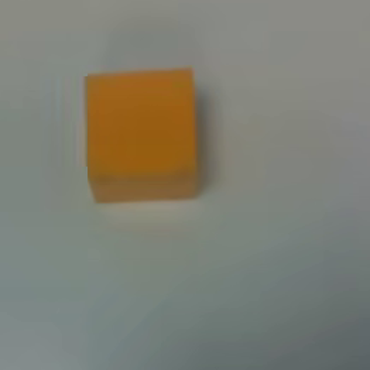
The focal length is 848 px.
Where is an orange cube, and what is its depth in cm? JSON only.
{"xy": [140, 133], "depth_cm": 30.7}
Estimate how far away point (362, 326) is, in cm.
32.3
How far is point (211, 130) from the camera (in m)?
0.343
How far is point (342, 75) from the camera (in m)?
0.342
